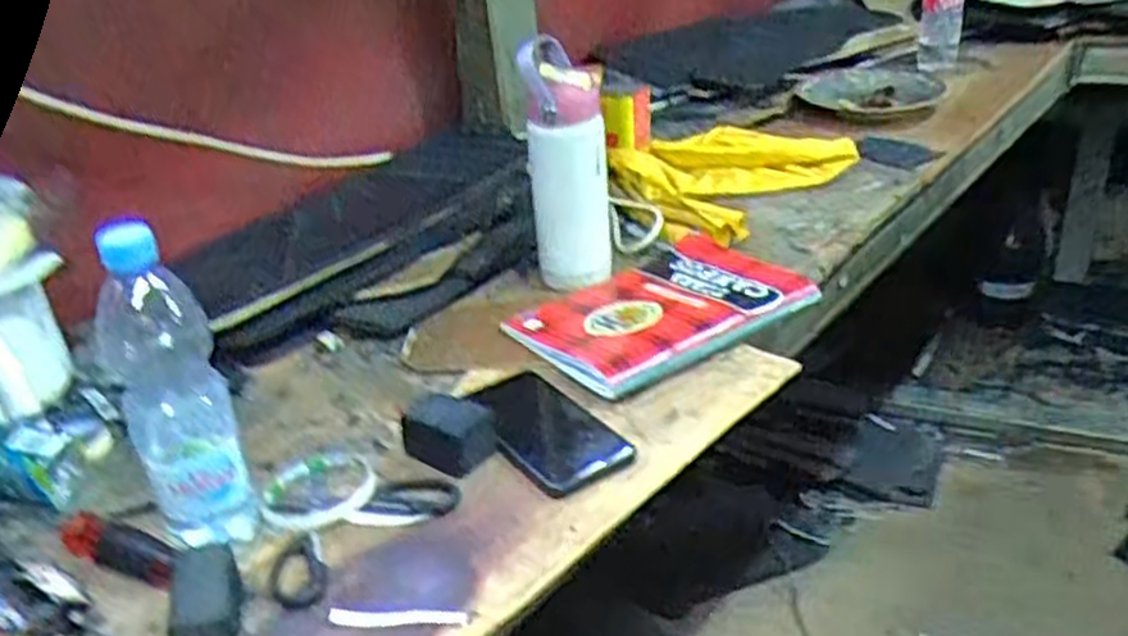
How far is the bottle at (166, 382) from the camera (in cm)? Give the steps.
Endpoints: (113, 219), (217, 543)
Physical size ≈ 23.0 cm
Apparent size = √((217 − 113)² + (543 − 219)²) = 340 px
Focal length ≈ 970 px
Distance from the camera = focal length × physical size ÷ apparent size = 970 × 23.0 ÷ 340 = 65.6 cm
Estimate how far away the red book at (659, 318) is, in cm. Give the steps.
Endpoints: (500, 328), (820, 291)
Physical size ≈ 30.4 cm
Apparent size = √((820 − 500)² + (328 − 291)²) = 322 px
Distance from the camera = focal length × physical size ÷ apparent size = 970 × 30.4 ÷ 322 = 91.6 cm
